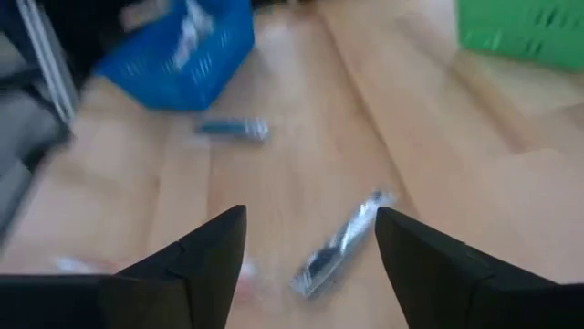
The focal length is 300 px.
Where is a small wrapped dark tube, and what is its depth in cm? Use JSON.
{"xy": [339, 246], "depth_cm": 17.5}
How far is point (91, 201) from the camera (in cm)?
26.0
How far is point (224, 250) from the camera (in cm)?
8.1
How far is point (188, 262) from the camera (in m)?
0.064
